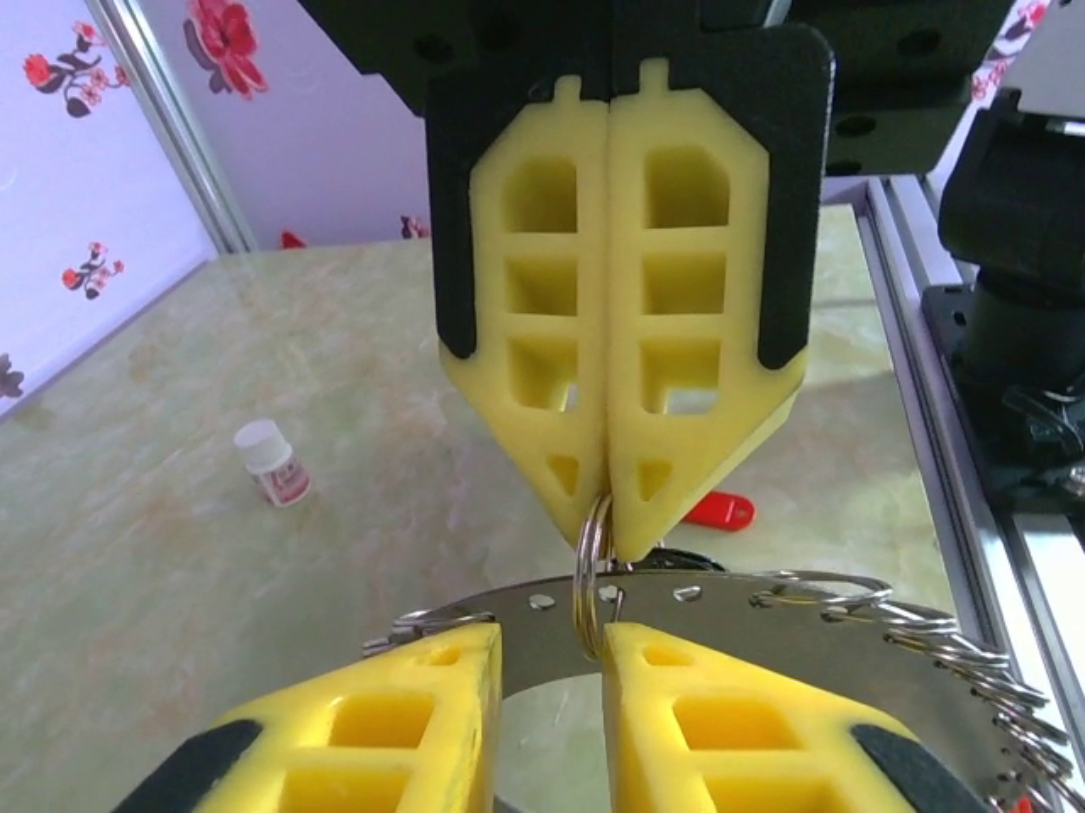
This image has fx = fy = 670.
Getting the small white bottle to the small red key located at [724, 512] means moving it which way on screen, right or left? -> right
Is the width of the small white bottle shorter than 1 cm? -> no
